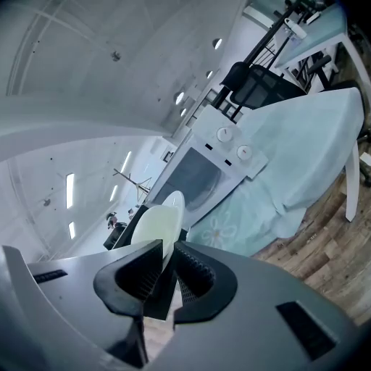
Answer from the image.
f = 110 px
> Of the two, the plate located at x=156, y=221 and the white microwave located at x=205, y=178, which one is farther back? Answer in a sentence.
From the camera's viewpoint, the farther of the plate located at x=156, y=221 and the white microwave located at x=205, y=178 is the white microwave.
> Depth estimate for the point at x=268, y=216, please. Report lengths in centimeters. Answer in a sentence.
The camera sees the point at x=268, y=216 at a depth of 22.1 cm.
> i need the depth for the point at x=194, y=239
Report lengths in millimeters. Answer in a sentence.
The point at x=194, y=239 appears at a camera distance of 414 mm.
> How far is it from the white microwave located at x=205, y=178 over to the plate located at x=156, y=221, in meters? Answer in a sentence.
A string stretched from the white microwave located at x=205, y=178 to the plate located at x=156, y=221 would measure 0.286 m.
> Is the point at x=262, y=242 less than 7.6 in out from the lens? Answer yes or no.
No.
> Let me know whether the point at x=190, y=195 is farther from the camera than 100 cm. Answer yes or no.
No.
